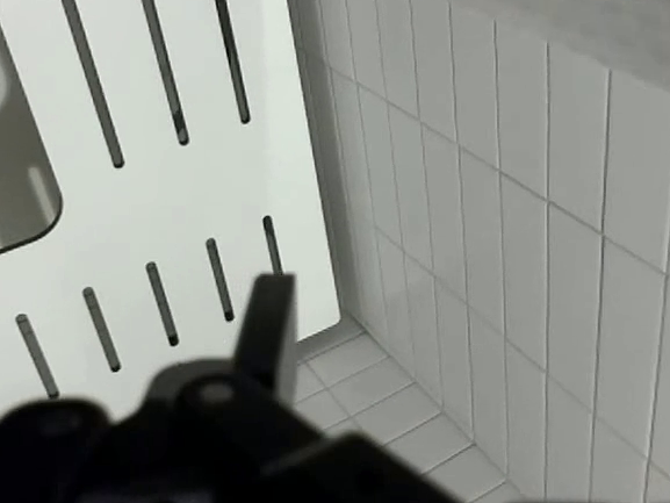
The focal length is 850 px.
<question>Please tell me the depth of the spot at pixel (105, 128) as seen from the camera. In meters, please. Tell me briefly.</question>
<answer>The spot at pixel (105, 128) appears at a camera distance of 1.028 meters.</answer>
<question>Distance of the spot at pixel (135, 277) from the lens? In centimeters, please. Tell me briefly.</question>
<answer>The spot at pixel (135, 277) has a depth from the camera of 114.0 centimeters.</answer>
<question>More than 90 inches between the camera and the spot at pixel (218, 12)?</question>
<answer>No.</answer>
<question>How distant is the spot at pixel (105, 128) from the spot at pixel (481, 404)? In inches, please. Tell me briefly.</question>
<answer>distance from the spot at pixel (481, 404) to the spot at pixel (105, 128) is roughly 23.2 inches</answer>
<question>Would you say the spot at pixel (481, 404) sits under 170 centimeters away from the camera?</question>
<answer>Yes.</answer>
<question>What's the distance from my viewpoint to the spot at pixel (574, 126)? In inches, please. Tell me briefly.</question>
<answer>From where the picture was taken, the spot at pixel (574, 126) is about 28.0 inches away.</answer>
